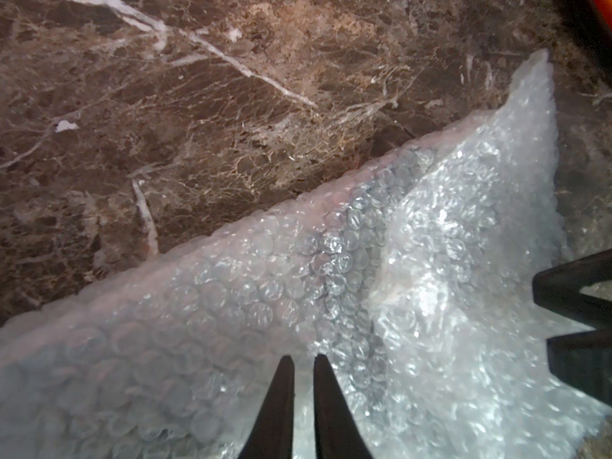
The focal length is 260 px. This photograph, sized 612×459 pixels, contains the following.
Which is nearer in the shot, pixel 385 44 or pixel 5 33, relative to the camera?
pixel 5 33

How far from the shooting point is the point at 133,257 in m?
0.12

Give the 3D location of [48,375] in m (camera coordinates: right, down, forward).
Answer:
(-0.102, 0.054, 0.102)

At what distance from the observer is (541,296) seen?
4.92 inches

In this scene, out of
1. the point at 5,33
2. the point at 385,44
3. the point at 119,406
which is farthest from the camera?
the point at 385,44

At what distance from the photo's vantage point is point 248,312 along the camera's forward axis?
0.12m

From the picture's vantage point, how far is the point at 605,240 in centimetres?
19.3

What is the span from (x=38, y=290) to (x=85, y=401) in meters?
0.05

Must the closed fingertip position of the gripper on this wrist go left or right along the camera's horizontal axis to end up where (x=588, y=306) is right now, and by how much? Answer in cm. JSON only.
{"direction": "right", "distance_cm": 12.7}

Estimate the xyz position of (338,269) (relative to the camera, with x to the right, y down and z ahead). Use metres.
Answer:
(0.017, 0.019, 0.134)

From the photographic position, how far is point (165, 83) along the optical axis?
0.457 ft

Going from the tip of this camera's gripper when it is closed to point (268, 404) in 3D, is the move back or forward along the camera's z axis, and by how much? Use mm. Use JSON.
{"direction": "back", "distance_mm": 25}

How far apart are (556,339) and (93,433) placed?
0.18 metres

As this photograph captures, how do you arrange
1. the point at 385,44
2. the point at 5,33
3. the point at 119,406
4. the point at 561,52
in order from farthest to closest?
1. the point at 561,52
2. the point at 385,44
3. the point at 5,33
4. the point at 119,406

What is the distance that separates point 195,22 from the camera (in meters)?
0.15

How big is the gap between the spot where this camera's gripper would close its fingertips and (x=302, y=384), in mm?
32

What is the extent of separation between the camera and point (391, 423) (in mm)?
126

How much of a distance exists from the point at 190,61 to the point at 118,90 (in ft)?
0.14

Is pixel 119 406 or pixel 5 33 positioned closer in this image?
pixel 119 406

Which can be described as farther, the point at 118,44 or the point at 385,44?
the point at 385,44

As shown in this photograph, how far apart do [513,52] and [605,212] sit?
0.14m

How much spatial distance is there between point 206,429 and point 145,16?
203 mm

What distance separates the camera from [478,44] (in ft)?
0.66

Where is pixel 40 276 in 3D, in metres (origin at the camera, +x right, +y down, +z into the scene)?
(-0.116, 0.019, 0.111)

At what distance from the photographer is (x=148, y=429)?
0.346 feet

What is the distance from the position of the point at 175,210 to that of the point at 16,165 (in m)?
0.07

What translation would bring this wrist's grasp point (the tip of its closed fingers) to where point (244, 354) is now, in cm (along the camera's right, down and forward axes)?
(-2.7, 0.5, 2.2)
